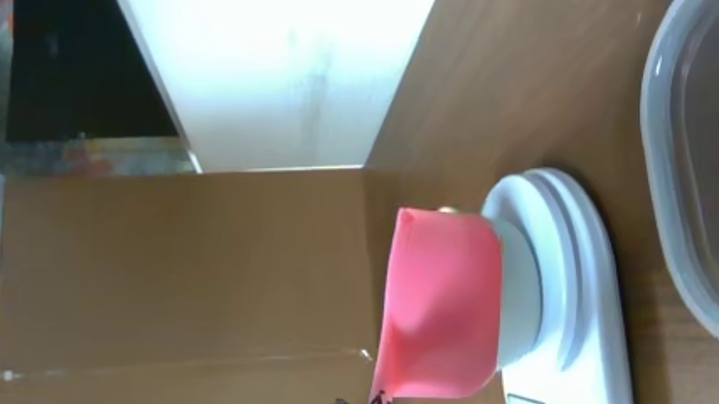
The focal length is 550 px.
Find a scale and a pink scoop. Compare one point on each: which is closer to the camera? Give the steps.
Scale: at (566, 379), depth: about 34.6 cm
Pink scoop: at (443, 283), depth: about 10.7 cm
Compare the depths: 10.7 < 34.6
Closer: pink scoop
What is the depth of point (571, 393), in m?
0.341
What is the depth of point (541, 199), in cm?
33.9
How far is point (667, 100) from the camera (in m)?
0.180
